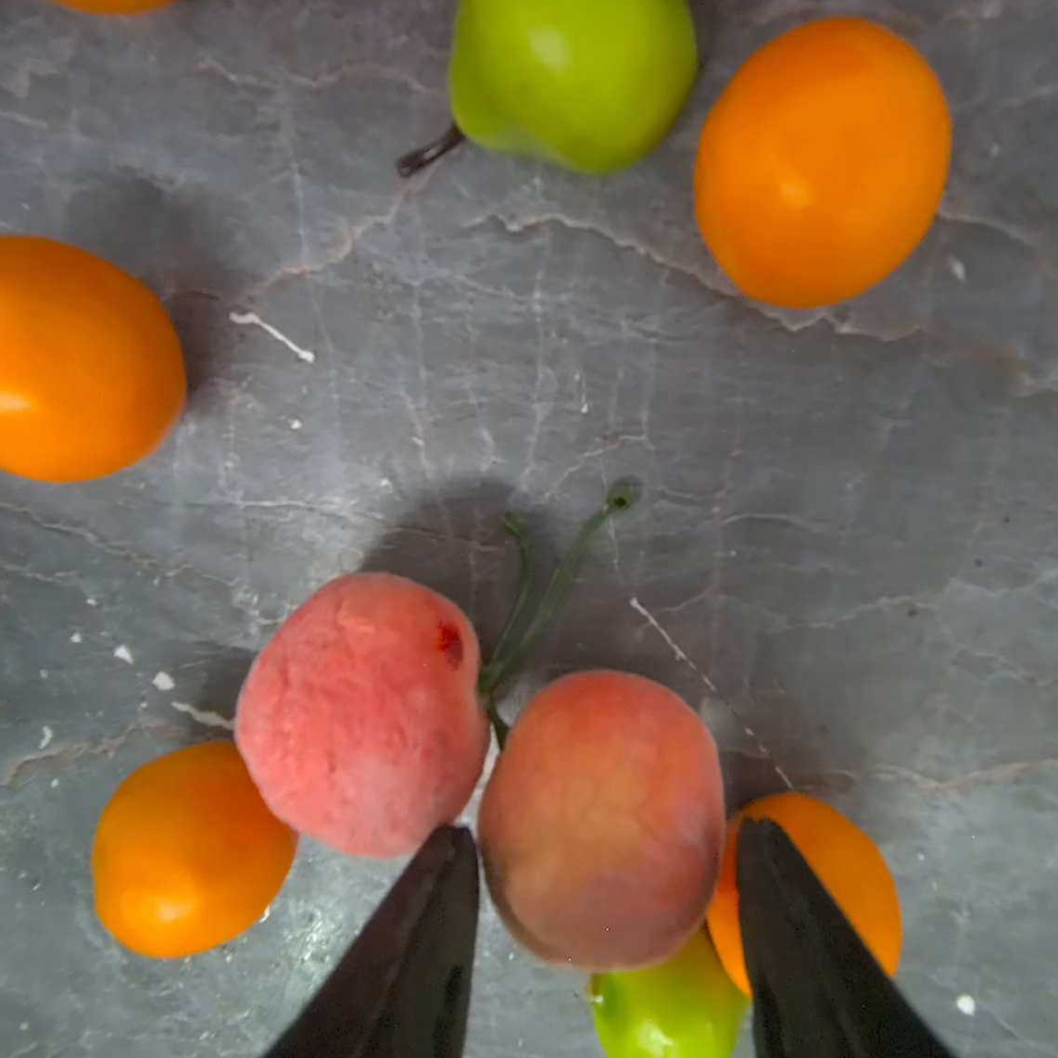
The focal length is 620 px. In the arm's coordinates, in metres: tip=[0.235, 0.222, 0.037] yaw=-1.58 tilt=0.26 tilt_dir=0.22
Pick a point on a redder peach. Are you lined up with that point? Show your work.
Redder peach: pixel (359, 715)
Where the gripper would land: (596, 853)
Error right in the picture ≈ -0.033 m
Error up in the picture ≈ 0.022 m
Picture right, in the arm's axes = (cos(yaw), sin(yaw)) = (cos(-1.58), sin(-1.58)) = (-0.009, -1.000)
Picture up, in the arm's axes = (-sin(yaw), cos(yaw)) = (1.000, -0.009)
Move = error right × picture right + error up × picture up = -0.033 × (-0.009, -1.000) + 0.022 × (1.000, -0.009) = (0.022, 0.033) m
New position = tip + move = (0.235, 0.222) + (0.022, 0.033) = (0.257, 0.255) m
Length of the move = √(0.022² + 0.033²) = 0.040 m
Lined up (within 0.02 m)? 0.040 ≥ 0.02, so no
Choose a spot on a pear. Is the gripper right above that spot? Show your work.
Pear: pixel (667, 1003)
Where the gripper would land: (596, 853)
Error right in the picture ≈ 0.012 m
Error up in the picture ≈ -0.032 m
Picture right, in the arm's axes = (cos(yaw), sin(yaw)) = (cos(-1.58), sin(-1.58)) = (-0.009, -1.000)
Picture up, in the arm's axes = (-sin(yaw), cos(yaw)) = (1.000, -0.009)
Move = error right × picture right + error up × picture up = 0.012 × (-0.009, -1.000) + (-0.032) × (1.000, -0.009) = (-0.032, -0.012) m
New position = tip + move = (0.235, 0.222) + (-0.032, -0.012) = (0.203, 0.210) m
Length of the move = √((-0.032)² + (-0.012)²) = 0.034 m
Lined up (within 0.02 m)? 0.034 ≥ 0.02, so no
